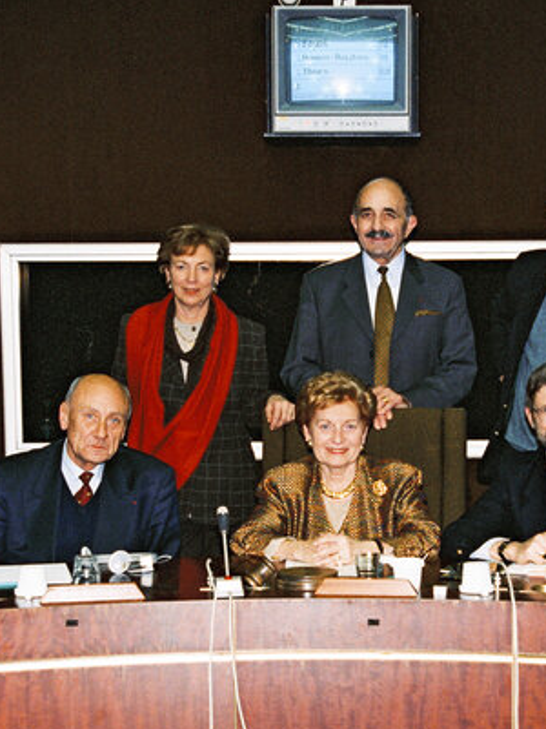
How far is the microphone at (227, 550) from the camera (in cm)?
243.8
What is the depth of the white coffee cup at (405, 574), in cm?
263.5
